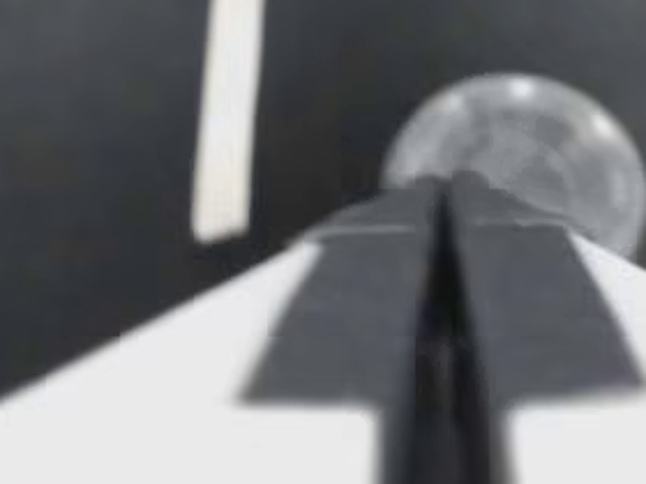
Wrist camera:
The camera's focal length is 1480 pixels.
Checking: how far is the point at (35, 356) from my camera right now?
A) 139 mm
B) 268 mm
B
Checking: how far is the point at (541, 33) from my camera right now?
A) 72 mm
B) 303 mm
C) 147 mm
B
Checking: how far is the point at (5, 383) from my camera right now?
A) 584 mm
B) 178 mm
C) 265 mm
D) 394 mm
C
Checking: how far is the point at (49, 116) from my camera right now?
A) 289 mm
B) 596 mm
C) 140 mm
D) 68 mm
A
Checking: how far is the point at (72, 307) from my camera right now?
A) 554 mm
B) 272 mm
B
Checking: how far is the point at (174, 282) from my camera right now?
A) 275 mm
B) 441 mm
A
